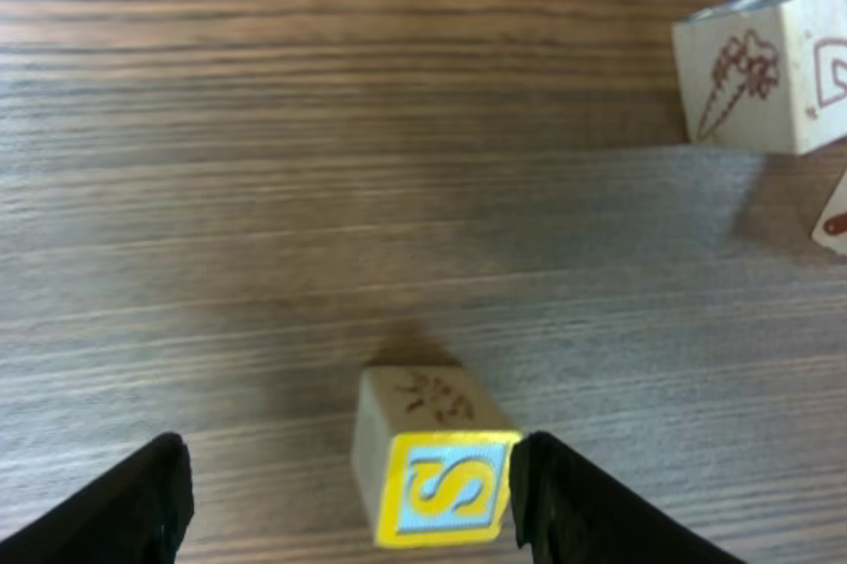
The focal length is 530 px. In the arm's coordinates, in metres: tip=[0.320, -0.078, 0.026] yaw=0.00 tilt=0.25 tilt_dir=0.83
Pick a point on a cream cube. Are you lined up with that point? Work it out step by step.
Cream cube: pixel (776, 49)
Where the gripper would land: (332, 366)
Error right in the image ≈ 0.082 m
Error up in the image ≈ 0.073 m
Image right, in the arm's axes = (cos(yaw), sin(yaw)) = (cos(0.00), sin(0.00)) = (1.000, 0.000)
Image up, in the arm's axes = (-sin(yaw), cos(yaw)) = (0.000, 1.000)
Move = error right × image right + error up × image up = 0.082 × (1.000, 0.000) + 0.073 × (0.000, 1.000) = (0.082, 0.073) m
Goal = tip + move = (0.320, -0.078) + (0.082, 0.073) = (0.402, -0.005) m
Distance to move = √(0.082² + 0.073²) = 0.110 m
Lined up (within 0.02 m)? 0.110 ≥ 0.02, so no
